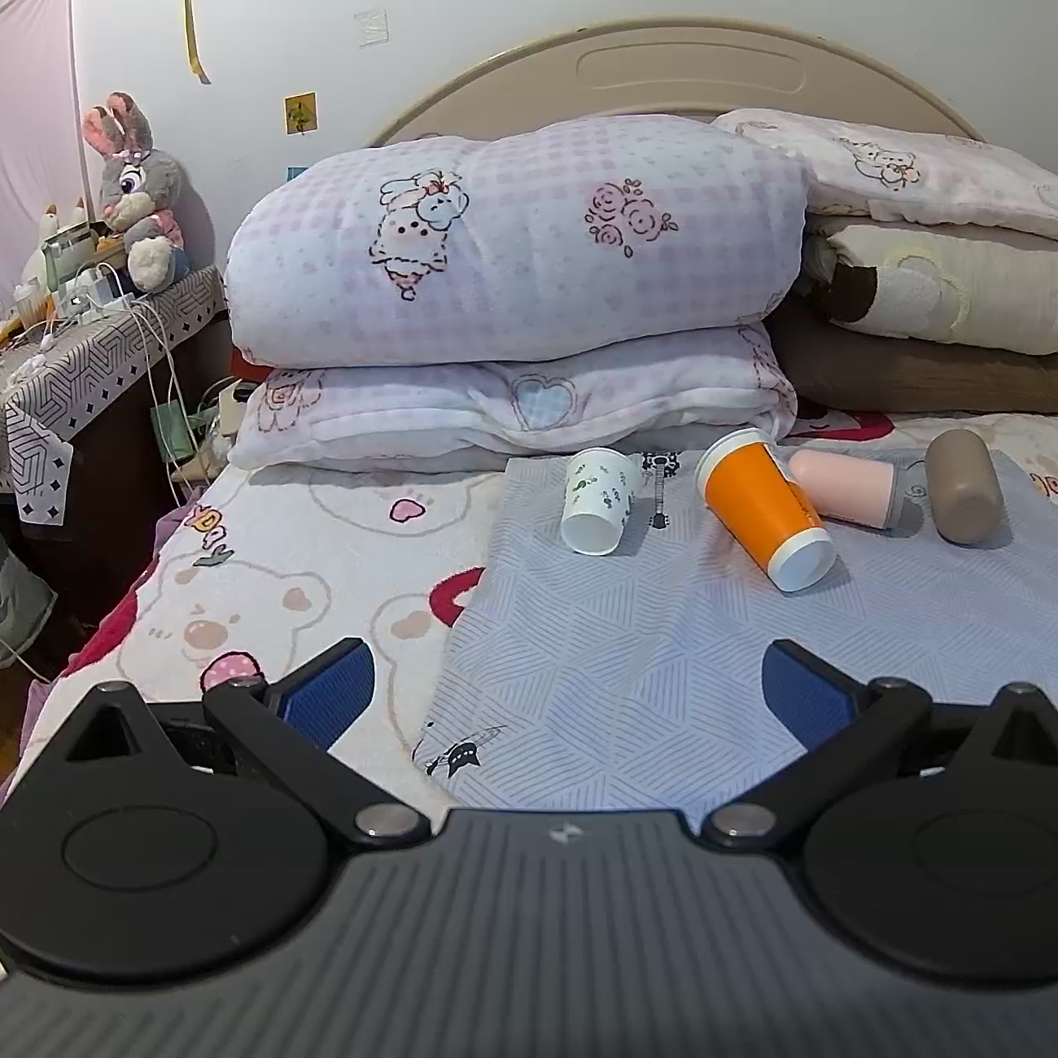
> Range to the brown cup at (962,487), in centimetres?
I'd estimate 46.6 centimetres.
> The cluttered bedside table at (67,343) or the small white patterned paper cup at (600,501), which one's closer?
The small white patterned paper cup sits closer.
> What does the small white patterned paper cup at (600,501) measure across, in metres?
Just about 0.059 metres.
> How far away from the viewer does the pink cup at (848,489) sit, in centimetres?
It's roughly 50.6 centimetres from the lens.
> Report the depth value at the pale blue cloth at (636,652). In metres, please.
Roughly 0.441 metres.
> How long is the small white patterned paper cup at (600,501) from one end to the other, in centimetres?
My estimate is 9.9 centimetres.
